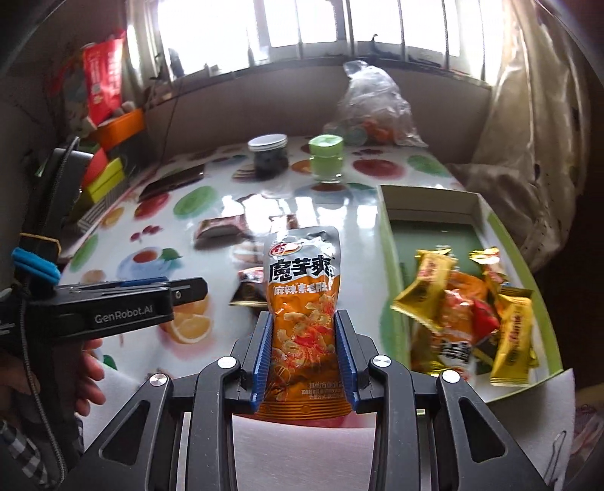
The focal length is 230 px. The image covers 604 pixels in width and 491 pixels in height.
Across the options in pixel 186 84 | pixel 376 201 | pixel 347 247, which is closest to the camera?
pixel 347 247

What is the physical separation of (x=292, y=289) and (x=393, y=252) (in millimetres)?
99

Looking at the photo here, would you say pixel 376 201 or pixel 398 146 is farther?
pixel 398 146

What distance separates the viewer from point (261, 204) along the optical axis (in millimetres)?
328

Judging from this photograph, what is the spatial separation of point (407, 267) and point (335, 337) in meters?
0.138

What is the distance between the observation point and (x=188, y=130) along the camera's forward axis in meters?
0.582

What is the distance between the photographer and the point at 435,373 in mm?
121

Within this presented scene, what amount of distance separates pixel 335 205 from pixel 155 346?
0.272 metres

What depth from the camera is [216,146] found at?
0.603 m

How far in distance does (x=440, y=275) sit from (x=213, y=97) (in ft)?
2.322

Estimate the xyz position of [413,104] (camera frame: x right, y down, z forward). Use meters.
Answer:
(0.314, -0.426, 0.487)

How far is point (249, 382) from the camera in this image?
7.2cm

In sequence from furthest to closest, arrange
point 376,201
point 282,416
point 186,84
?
1. point 186,84
2. point 376,201
3. point 282,416

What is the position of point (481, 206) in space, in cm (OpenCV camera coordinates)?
(23.4, -6.6, 22.9)

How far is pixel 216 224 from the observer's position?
0.274m

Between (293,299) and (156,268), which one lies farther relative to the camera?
(156,268)

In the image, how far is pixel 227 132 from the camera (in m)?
0.594

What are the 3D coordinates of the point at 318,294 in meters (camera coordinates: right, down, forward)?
(0.009, 0.020, 0.125)

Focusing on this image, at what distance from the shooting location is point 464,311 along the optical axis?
0.158 meters

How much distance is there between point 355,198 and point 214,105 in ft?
1.777

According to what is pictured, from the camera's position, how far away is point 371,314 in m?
0.185

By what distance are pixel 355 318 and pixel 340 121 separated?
18.28 inches

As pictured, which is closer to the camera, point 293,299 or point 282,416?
point 282,416
